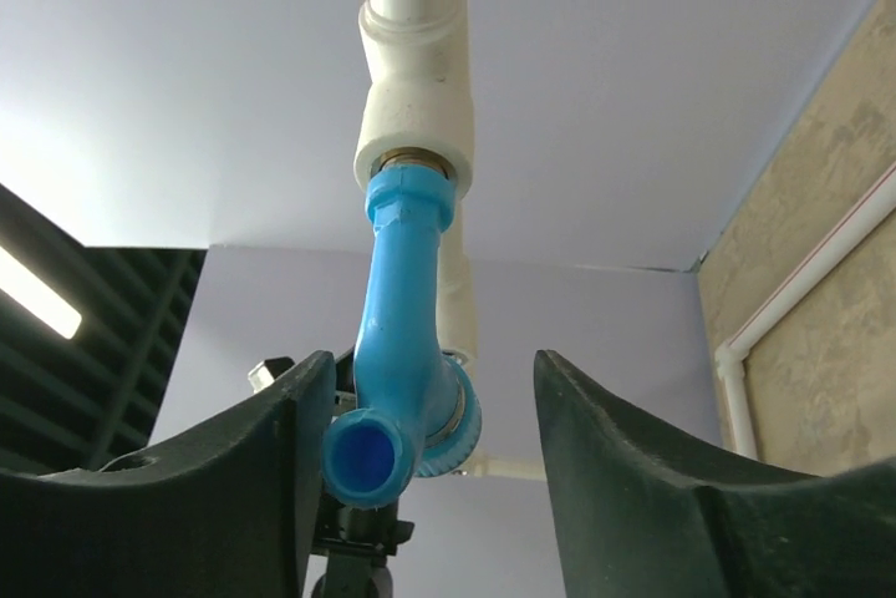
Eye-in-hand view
Q: How far do the arm's fingertips sit from the faucet at (401,312) in m? Number only.
A: 0.019
